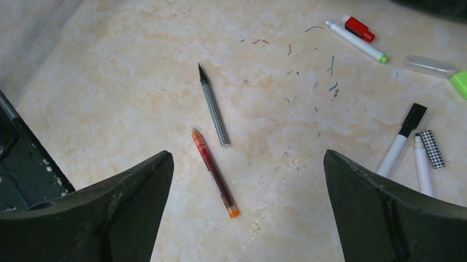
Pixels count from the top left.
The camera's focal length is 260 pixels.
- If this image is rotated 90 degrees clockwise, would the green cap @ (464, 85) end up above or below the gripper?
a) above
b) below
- b
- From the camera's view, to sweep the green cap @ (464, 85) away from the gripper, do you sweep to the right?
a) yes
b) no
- a
